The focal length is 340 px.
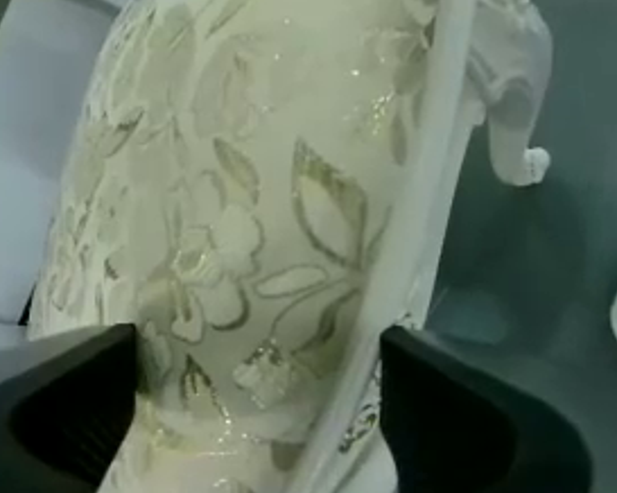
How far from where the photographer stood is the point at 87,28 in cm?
70.8

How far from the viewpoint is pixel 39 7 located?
1.932 feet

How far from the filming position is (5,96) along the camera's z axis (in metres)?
0.721

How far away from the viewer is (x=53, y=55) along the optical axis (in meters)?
0.713

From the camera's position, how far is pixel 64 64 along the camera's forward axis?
29.72 inches

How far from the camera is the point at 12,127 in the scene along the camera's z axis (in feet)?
2.671

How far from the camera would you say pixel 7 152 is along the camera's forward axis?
871 mm

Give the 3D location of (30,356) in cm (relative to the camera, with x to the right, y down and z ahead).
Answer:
(-5.6, 2.6, 5.8)

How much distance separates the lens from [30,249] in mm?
1291

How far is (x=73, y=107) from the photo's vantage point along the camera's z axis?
2.891 feet

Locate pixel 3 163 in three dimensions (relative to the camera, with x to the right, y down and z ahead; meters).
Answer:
(-1.069, -0.238, 0.893)
